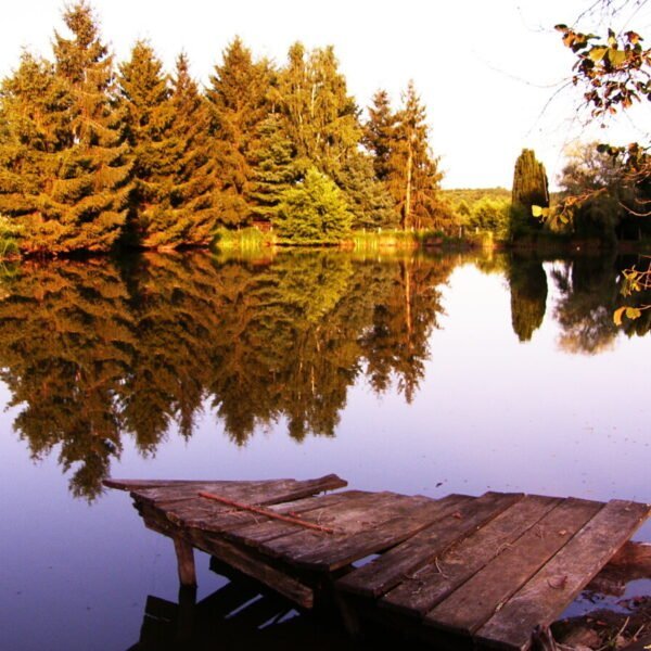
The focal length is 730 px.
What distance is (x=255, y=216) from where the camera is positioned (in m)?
47.5

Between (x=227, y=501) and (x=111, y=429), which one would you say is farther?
(x=111, y=429)

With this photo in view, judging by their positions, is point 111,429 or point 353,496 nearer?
point 353,496

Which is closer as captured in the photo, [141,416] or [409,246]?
[141,416]

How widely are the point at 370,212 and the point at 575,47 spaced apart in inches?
1838

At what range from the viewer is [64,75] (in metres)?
33.9

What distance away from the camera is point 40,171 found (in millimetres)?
28422

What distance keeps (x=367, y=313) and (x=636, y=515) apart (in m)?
12.3

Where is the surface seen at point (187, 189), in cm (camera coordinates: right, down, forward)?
(-740, -728, 3878)

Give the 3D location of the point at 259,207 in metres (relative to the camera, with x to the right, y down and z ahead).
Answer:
(-4.11, -7.37, 45.44)

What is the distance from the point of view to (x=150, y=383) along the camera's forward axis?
955 centimetres

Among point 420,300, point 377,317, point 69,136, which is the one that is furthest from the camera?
point 69,136

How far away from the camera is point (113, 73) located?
35.0 meters

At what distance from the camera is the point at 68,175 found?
94.8 feet

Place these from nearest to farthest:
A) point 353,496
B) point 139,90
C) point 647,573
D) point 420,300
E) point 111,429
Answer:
point 647,573 → point 353,496 → point 111,429 → point 420,300 → point 139,90

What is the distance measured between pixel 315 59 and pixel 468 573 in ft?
147

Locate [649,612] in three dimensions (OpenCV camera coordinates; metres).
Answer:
(1.68, 1.49, 3.76)

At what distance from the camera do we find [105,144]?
31797 millimetres

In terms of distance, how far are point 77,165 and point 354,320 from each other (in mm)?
18219

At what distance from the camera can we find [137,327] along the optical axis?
45.3 feet

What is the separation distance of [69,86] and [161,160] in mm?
6632

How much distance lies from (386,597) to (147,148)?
36.7 meters

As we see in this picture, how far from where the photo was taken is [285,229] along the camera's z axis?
43719 mm
